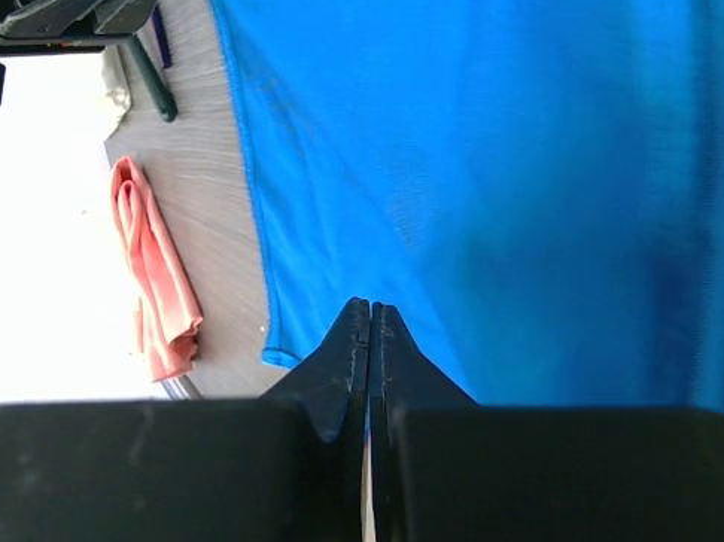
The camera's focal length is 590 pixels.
Need to know: does aligning with the napkin at x=531, y=112 require a leftward move of the jaws?

No.

In the left-right direction, how far is the purple utensil at x=160, y=37 from the fingers?

145mm to the left.

how far ahead along the gripper direction is the napkin at x=531, y=112

29mm.

